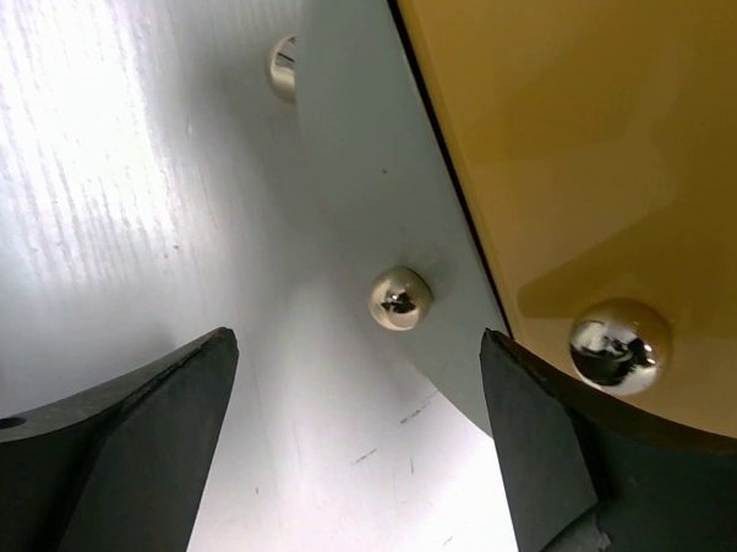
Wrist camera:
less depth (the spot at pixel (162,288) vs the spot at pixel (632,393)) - The spot at pixel (632,393).
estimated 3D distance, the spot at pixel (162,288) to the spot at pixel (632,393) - 15.5 cm.
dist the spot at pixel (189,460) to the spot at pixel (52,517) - 4.9 cm.
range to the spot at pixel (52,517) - 6.7 cm.
